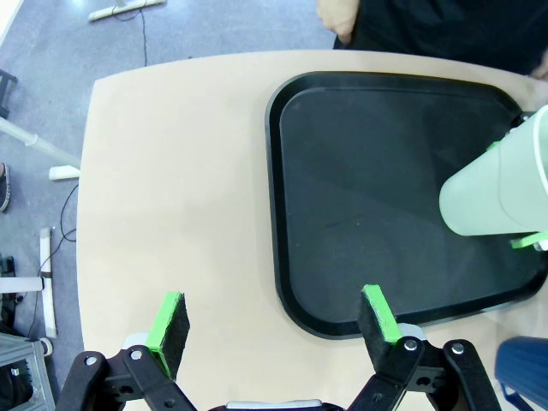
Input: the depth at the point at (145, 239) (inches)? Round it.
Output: 12 inches.
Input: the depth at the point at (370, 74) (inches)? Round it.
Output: 12 inches.
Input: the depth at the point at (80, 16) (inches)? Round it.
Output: 56 inches.
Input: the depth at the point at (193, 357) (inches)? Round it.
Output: 11 inches.
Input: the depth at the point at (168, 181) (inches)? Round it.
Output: 12 inches.
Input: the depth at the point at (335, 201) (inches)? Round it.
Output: 12 inches.
